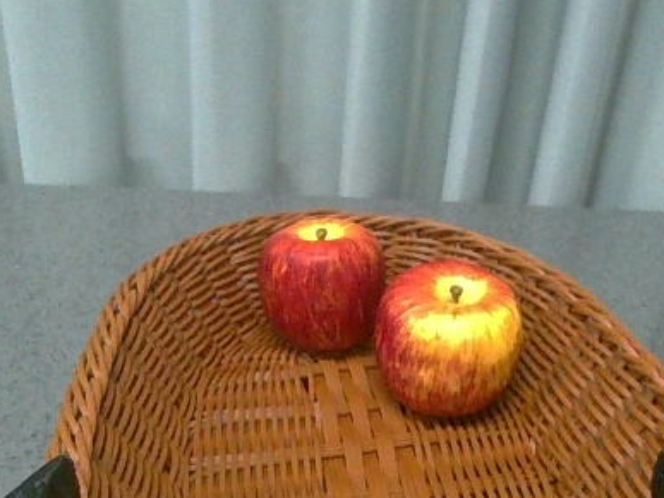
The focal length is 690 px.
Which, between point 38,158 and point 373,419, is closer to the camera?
point 373,419

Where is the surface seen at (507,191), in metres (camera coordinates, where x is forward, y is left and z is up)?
(0.702, -0.173, 0.056)

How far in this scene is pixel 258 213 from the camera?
0.621 meters

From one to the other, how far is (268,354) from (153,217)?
26.2cm

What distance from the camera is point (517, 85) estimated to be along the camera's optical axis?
0.665 metres

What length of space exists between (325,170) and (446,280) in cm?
37.6

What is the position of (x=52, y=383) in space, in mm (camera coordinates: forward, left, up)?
(363, 154, -74)

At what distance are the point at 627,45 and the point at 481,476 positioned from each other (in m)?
0.502

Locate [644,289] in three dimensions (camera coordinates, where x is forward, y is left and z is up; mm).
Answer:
(515, -229, -30)

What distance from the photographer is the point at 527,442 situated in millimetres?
320

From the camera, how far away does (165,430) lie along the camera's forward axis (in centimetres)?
29.8

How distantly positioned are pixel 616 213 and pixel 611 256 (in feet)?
0.359

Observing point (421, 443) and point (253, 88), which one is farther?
point (253, 88)

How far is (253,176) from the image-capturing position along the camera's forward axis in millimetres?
673

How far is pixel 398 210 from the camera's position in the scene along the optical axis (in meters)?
0.651

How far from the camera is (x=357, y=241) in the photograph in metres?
0.358

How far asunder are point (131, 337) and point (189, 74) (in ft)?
1.208

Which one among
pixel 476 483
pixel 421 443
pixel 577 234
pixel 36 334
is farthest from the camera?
pixel 577 234

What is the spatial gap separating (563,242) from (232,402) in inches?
14.18

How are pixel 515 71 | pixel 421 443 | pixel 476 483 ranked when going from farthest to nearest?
1. pixel 515 71
2. pixel 421 443
3. pixel 476 483

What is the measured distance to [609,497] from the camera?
0.881ft

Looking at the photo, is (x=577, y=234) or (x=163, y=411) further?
(x=577, y=234)

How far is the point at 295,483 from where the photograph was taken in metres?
0.289
